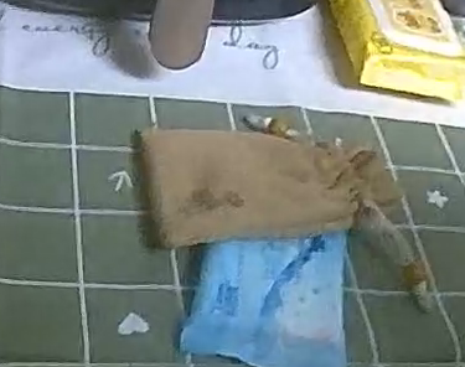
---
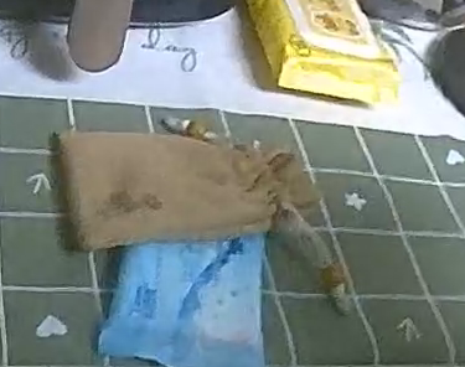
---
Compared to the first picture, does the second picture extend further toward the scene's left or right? right
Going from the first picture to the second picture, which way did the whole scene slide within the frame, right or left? left
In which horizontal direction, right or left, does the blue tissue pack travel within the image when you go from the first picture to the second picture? left
